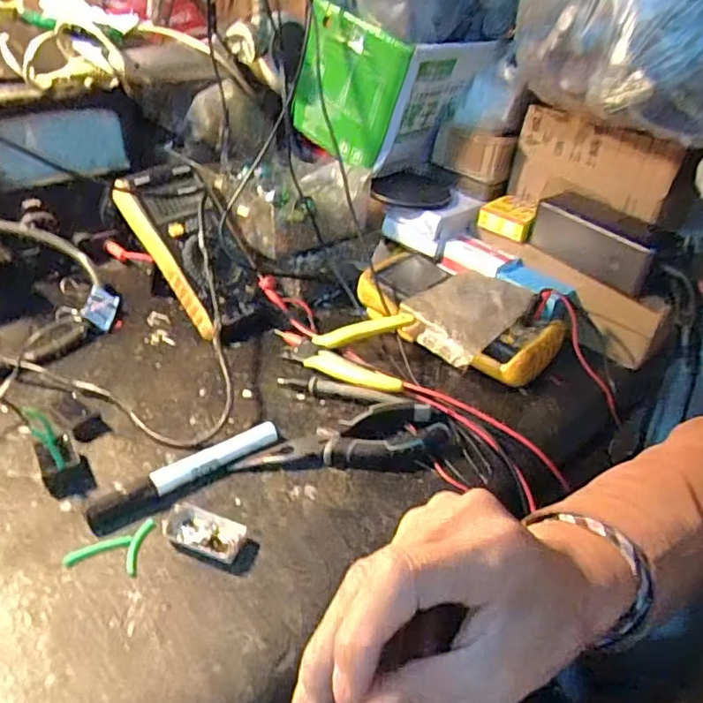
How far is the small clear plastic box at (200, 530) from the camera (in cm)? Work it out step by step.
Opposite edges: (166, 517), (242, 547)
True size across the view ~ 5.2 cm
Apparent size = sqrt((242 - 166)**2 + (547 - 517)**2) = 82 px
Focal length ~ 590 px
Depth = focal length * true size / apparent size = 590 * 5.2 / 82 = 37.4 cm
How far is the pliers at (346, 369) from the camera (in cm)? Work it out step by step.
Opposite edges: (284, 357), (413, 319)
True size across the view ~ 11.8 cm
Apparent size = sqrt((413 - 284)**2 + (357 - 319)**2) = 134 px
Depth = focal length * true size / apparent size = 590 * 11.8 / 134 = 52.0 cm
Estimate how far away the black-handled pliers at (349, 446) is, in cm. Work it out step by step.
Opposite edges: (245, 458), (443, 457)
True size across the view ~ 15.0 cm
Apparent size = sqrt((443 - 245)**2 + (458 - 457)**2) = 198 px
Depth = focal length * true size / apparent size = 590 * 15.0 / 198 = 44.7 cm
